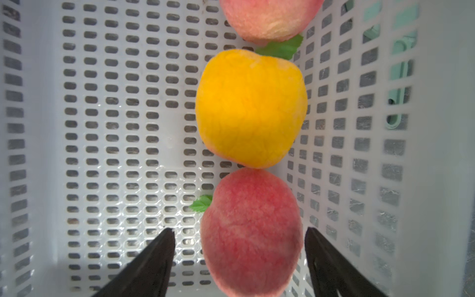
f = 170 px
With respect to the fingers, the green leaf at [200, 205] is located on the left.
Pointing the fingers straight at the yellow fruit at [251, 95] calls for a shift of 1 cm to the right and 7 cm up.
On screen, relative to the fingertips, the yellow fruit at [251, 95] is higher.
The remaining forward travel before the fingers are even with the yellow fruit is 2 cm.
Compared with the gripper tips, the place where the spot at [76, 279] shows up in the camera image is lower.
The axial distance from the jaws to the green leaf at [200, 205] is 4 cm.
